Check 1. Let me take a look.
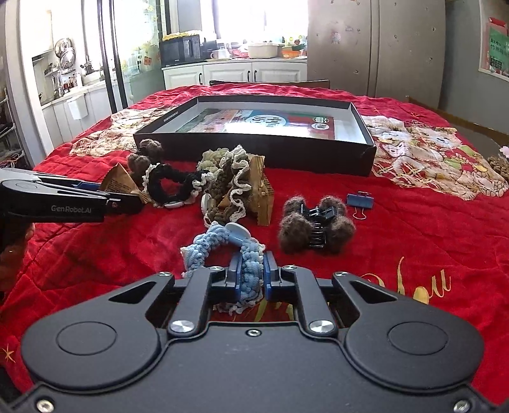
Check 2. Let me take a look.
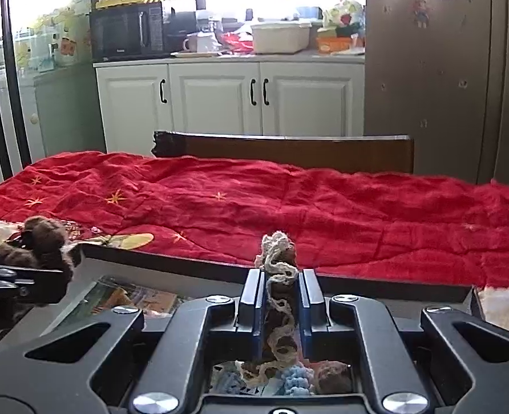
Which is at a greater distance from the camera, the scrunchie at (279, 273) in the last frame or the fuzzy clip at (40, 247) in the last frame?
fuzzy clip
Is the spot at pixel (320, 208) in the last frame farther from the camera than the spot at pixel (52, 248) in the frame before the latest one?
yes
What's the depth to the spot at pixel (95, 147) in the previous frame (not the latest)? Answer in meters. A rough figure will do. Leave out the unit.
0.39
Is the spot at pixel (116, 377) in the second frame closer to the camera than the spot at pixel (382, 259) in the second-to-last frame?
yes
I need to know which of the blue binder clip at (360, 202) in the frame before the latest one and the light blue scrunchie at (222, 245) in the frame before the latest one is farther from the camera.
blue binder clip
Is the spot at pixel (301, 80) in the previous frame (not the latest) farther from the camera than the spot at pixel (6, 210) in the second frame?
yes
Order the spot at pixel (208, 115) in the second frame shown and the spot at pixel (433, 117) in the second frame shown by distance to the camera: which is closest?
spot at pixel (433, 117) in the second frame shown
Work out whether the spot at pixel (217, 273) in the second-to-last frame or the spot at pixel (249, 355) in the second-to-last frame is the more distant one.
spot at pixel (217, 273) in the second-to-last frame
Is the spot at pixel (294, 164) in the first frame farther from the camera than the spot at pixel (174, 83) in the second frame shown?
no
